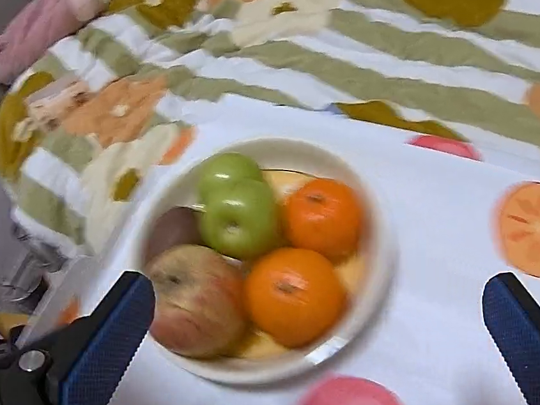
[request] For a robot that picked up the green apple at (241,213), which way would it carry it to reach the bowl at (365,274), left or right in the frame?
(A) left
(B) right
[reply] (B)
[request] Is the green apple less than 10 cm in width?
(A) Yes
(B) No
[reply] (A)
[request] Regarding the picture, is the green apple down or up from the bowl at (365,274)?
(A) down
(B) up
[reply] (B)
